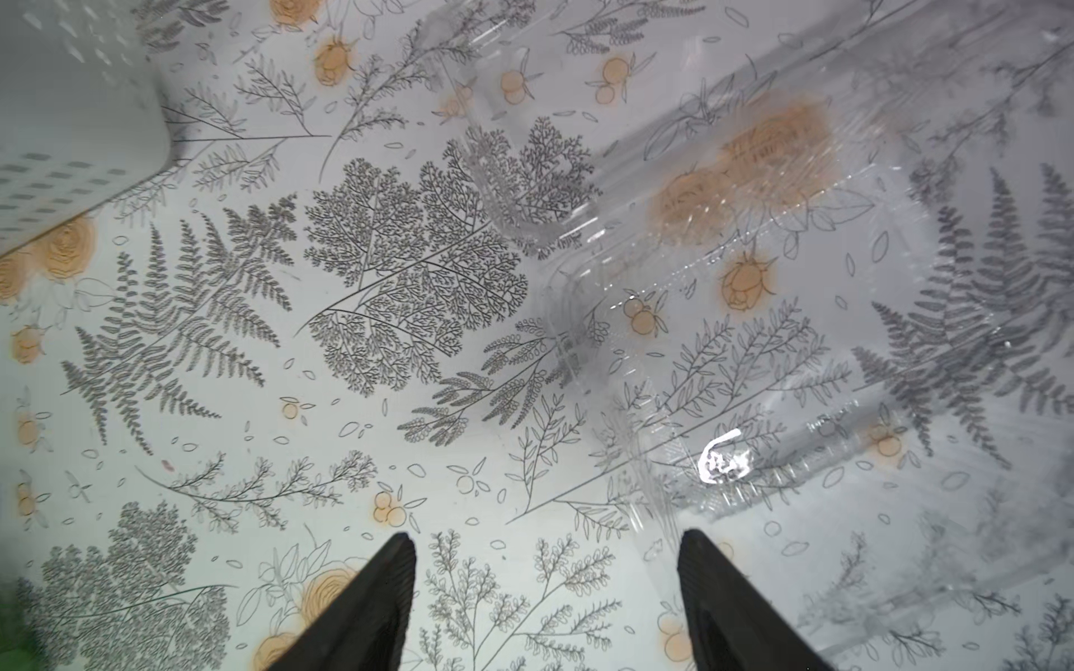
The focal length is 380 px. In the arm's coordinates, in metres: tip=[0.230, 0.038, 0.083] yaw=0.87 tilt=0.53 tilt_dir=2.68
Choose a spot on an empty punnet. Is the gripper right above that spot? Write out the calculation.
Empty punnet: at (755, 347)
Going straight down, the gripper lands at: (565, 469)
Error right in the picture ≈ 0.081 m
Error up in the picture ≈ 0.051 m
Picture right, in the arm's axes = (cos(yaw), sin(yaw)) = (cos(0.87), sin(0.87)) = (0.645, 0.764)
Picture up, in the arm's axes = (-sin(yaw), cos(yaw)) = (-0.764, 0.645)
Move = error right × picture right + error up × picture up = 0.081 × (0.645, 0.764) + 0.051 × (-0.764, 0.645) = (0.013, 0.095) m
New position = tip + move = (0.230, 0.038) + (0.013, 0.095) = (0.243, 0.133) m
Length of the move = √(0.013² + 0.095²) = 0.096 m
Lined up (within 0.02 m)? 0.096 ≥ 0.02, so no
